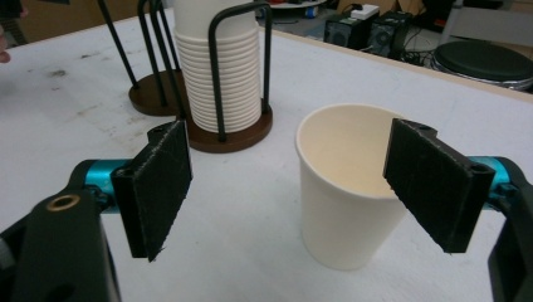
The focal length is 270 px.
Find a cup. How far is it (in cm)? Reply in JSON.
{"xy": [353, 210], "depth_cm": 12.8}
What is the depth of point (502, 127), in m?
0.298
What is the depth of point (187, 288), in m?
0.175
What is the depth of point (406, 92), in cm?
35.9
